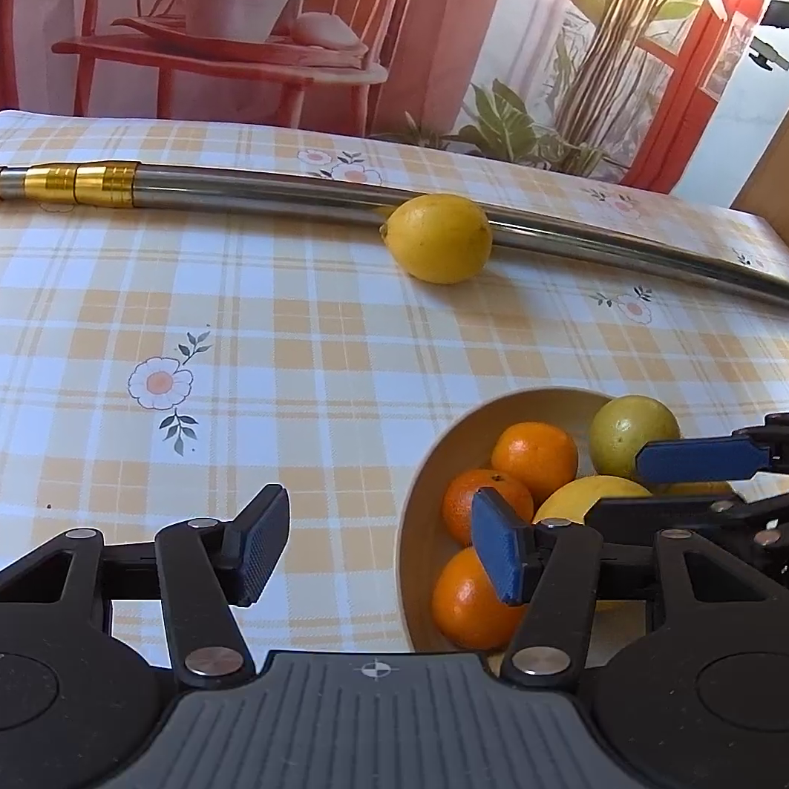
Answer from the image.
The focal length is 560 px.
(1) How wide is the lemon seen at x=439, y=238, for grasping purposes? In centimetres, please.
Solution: 6.5
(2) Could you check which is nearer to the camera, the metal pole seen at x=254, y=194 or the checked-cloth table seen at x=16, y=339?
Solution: checked-cloth table
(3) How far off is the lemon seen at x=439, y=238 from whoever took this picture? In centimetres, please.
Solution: 30.4
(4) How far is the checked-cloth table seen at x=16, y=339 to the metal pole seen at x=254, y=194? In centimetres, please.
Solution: 16.7
